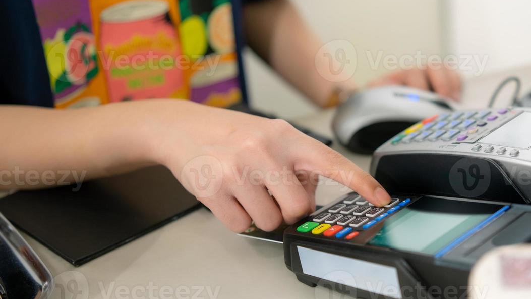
- what is distance between the computer mouse near (x=384, y=115) and the credit card in terminal near (x=264, y=234)
(1) 444 millimetres
(2) 153 millimetres
(3) 90 millimetres
(4) 261 millimetres
- (2)
- Pick the nearer of the computer mouse near (x=384, y=115) and the credit card in terminal near (x=264, y=234).
(1) the credit card in terminal
(2) the computer mouse
- (1)
- Is the point at (x=282, y=146) nearer the camera than the card payment terminal near (x=416, y=249), or is it the reverse?
(1) the point at (x=282, y=146)
(2) the card payment terminal near (x=416, y=249)
- (2)
- Give me the range from the camera to the point at (x=316, y=251).
(1) 506 millimetres
(2) 778 millimetres
- (1)
- Between the card payment terminal near (x=416, y=249) and the point at (x=94, y=187), how far is it?
(1) 607 millimetres
(2) 282 millimetres
- (2)
- For my depth test, please say which of the point at (x=94, y=187) and the point at (x=100, y=13) is the farther object.
(1) the point at (x=100, y=13)
(2) the point at (x=94, y=187)
- (1)
